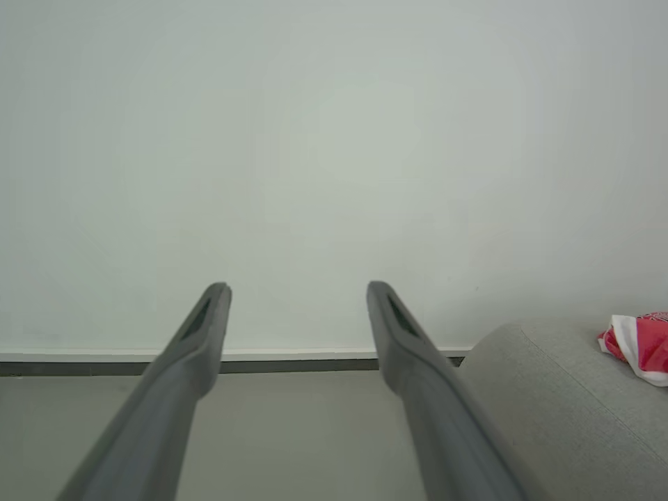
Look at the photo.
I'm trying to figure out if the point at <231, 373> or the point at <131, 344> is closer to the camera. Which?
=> The point at <131, 344>, it seems.
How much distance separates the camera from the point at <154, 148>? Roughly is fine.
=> 51cm, roughly.
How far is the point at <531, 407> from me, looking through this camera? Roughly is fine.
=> 52cm.
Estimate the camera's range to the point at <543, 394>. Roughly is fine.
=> 51cm or so.
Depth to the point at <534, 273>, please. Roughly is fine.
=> Close to 89cm.
